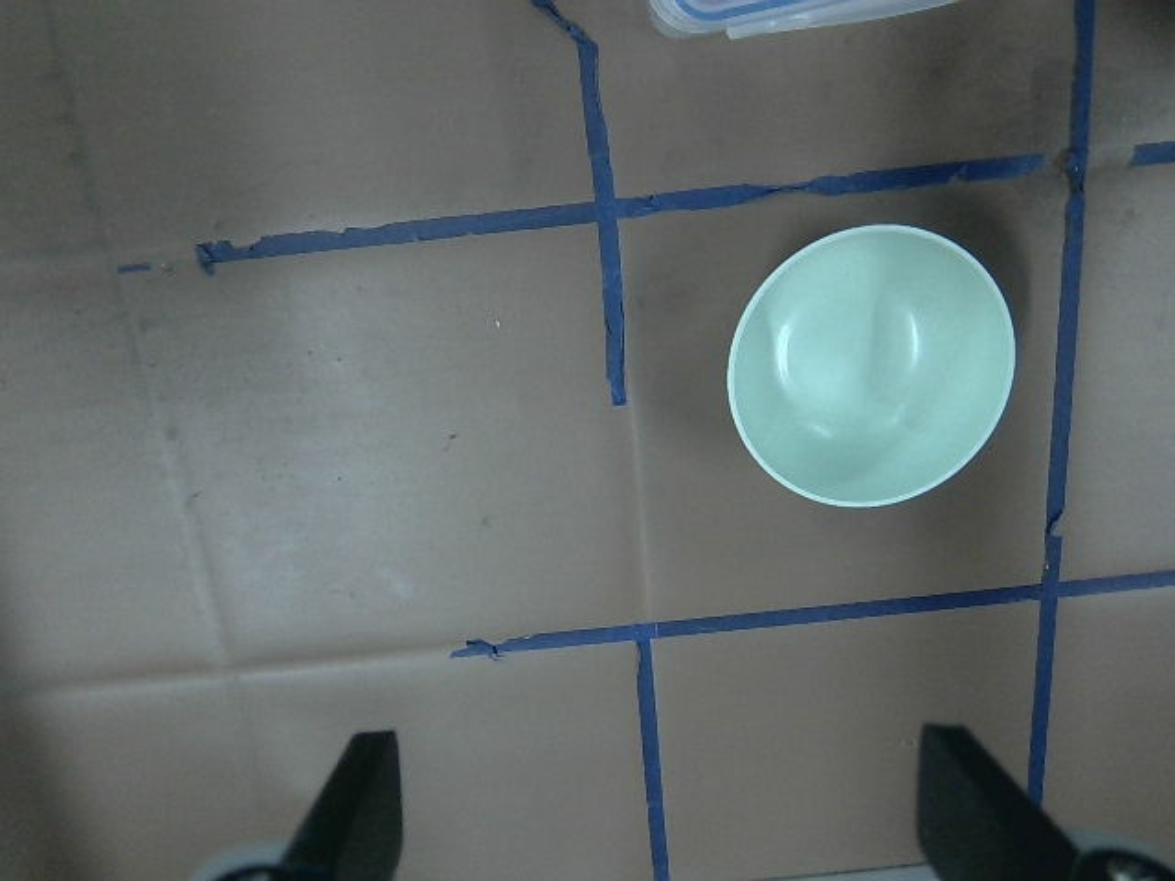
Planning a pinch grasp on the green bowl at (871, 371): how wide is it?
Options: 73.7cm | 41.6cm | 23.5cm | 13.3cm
13.3cm
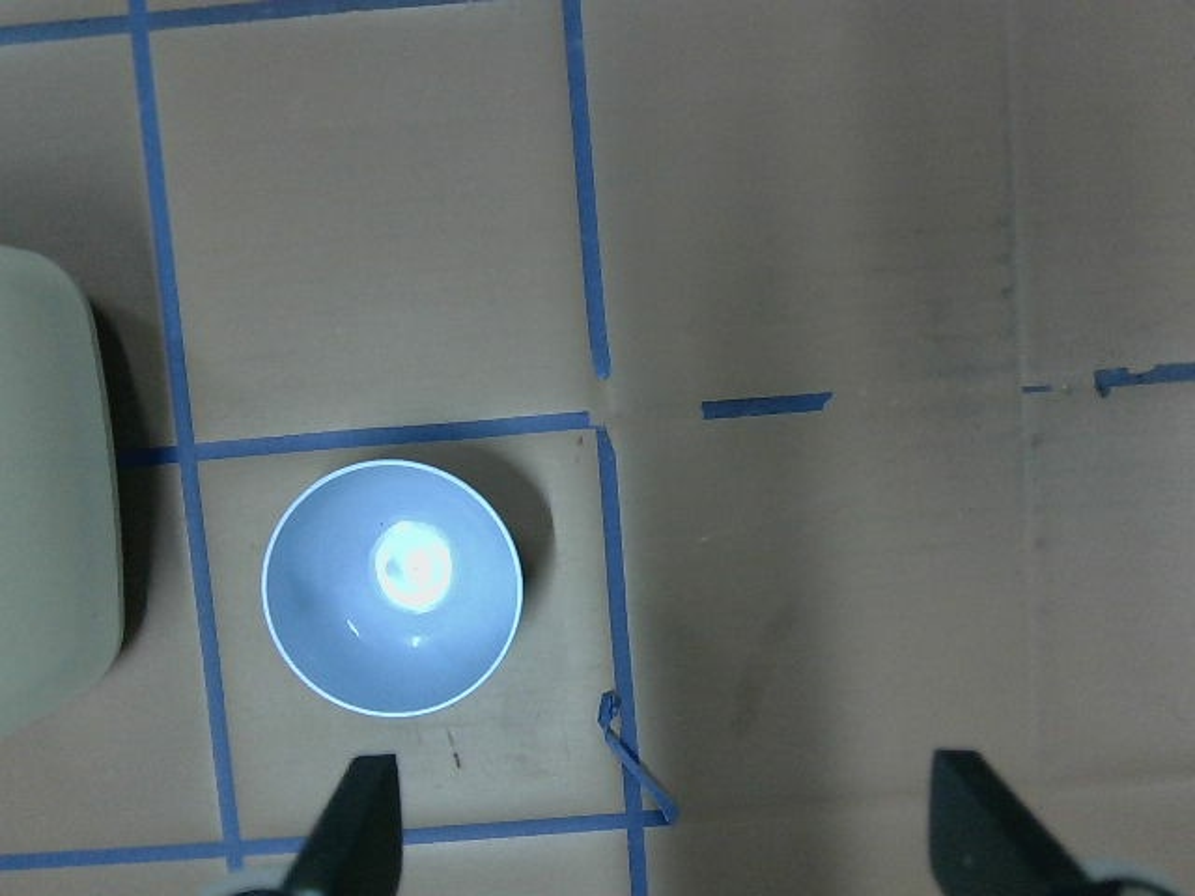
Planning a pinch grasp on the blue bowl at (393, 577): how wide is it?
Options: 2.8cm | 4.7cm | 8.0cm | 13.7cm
13.7cm
